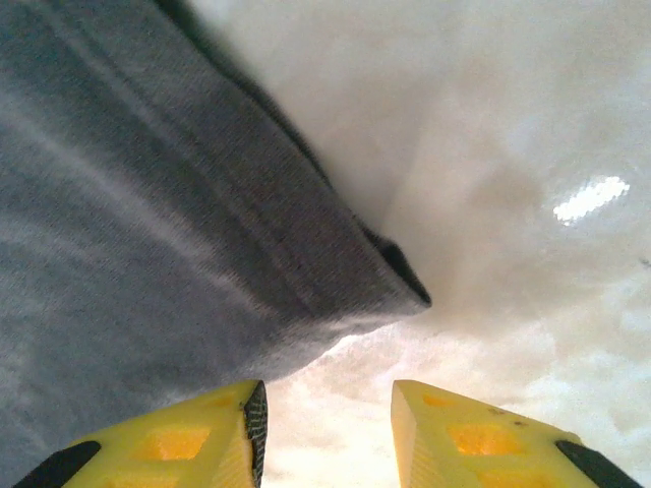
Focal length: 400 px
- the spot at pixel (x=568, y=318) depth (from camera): 3.8 inches
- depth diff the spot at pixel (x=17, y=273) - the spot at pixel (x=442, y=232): 1.3 inches
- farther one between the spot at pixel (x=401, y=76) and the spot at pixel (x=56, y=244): the spot at pixel (x=56, y=244)
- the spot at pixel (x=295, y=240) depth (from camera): 3.9 inches
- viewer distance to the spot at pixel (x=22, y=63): 3.7 inches
